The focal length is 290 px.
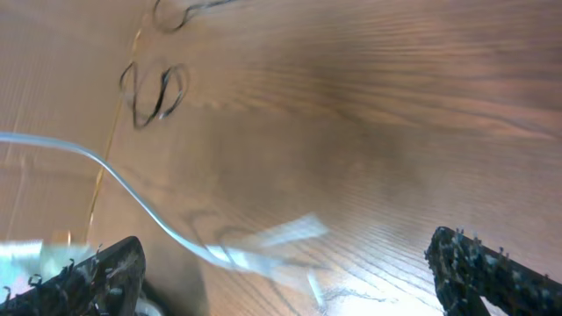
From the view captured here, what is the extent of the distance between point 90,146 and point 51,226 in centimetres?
24.6

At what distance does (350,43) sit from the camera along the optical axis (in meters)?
0.370

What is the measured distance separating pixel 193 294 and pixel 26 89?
67.2 cm

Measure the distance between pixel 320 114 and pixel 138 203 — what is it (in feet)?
1.707

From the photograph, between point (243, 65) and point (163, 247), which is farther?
point (163, 247)

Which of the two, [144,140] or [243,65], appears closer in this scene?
[243,65]

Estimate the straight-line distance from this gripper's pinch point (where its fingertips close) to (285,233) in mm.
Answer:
298

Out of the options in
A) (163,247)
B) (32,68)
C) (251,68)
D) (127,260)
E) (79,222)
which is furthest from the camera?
(79,222)

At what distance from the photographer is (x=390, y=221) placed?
11.82 inches

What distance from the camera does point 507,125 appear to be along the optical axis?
0.821 feet

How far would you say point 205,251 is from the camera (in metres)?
0.488

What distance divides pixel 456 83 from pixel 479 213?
12.7cm

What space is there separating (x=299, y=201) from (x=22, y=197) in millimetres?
789

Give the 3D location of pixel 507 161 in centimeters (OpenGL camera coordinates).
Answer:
(19.9, -0.5, -24.6)

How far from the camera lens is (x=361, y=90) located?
0.349 m

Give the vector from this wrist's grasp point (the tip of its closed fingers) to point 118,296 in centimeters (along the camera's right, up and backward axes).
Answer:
(-4.7, -0.7, 1.1)

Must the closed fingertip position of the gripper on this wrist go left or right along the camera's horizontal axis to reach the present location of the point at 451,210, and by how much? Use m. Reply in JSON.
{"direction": "right", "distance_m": 0.163}

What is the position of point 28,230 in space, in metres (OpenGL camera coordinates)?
(-0.674, -0.200, -0.761)

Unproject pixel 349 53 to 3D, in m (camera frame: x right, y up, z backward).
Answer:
(0.092, 0.134, -0.369)

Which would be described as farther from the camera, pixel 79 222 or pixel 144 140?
pixel 79 222

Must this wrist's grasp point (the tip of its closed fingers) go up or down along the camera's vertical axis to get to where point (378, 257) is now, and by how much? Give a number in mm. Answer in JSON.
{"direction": "down", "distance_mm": 73}

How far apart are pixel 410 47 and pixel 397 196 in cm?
16.7

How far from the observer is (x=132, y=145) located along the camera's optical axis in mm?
759

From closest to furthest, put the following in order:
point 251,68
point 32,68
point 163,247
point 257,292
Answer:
point 257,292
point 251,68
point 163,247
point 32,68

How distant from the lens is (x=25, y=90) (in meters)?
0.708

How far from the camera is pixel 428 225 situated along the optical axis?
0.277 m

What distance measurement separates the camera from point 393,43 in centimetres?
33.2
